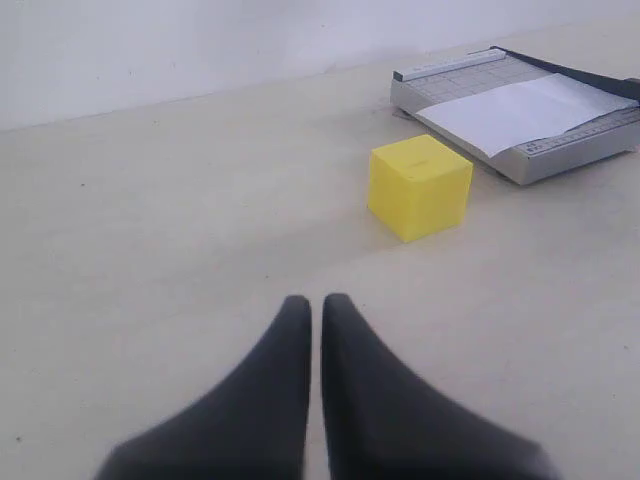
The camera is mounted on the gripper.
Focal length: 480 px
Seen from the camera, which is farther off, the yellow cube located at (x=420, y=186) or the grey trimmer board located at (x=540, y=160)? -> The grey trimmer board.
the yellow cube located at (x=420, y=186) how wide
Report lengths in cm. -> 9.0 centimeters.
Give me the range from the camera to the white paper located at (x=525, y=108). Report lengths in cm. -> 51.6 centimeters.
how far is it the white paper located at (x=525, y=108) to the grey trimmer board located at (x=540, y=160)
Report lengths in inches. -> 3.7 inches.
